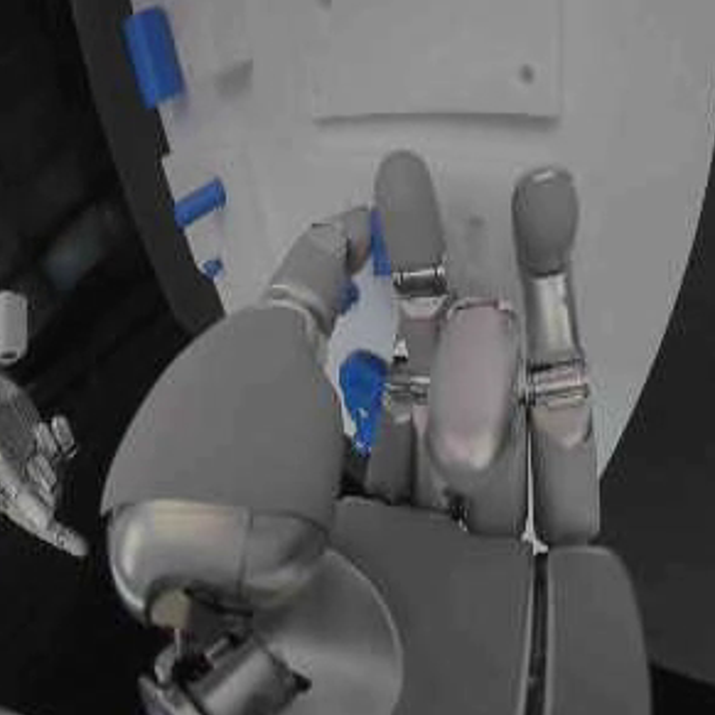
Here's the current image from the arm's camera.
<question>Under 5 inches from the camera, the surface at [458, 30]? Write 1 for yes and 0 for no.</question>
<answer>1</answer>
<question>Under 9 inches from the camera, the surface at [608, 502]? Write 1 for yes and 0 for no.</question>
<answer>1</answer>
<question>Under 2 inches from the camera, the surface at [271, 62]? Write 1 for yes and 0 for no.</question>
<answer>0</answer>
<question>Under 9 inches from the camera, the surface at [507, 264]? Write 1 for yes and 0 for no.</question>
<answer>1</answer>
